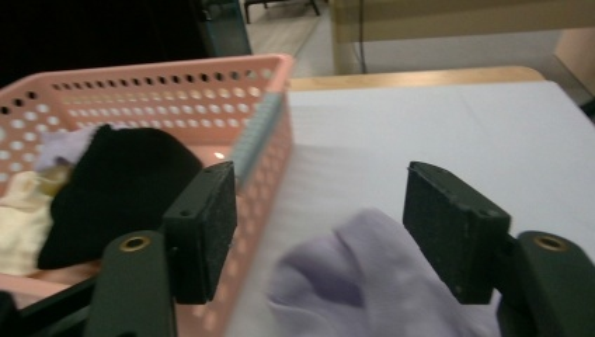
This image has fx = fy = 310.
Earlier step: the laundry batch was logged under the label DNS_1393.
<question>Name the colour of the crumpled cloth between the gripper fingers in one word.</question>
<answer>Purple</answer>
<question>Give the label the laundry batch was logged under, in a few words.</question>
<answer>DNS_1393</answer>
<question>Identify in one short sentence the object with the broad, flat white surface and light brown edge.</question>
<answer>It is a table.</answer>
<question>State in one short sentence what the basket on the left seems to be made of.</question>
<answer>The basket seems to be made of plastic.</answer>
<question>The point at (317,41) — depth?</question>
<answer>2.363 meters</answer>
<question>How far does the black cloth at (112,190) sit from the point at (98,83)?</question>
<answer>0.150 meters</answer>
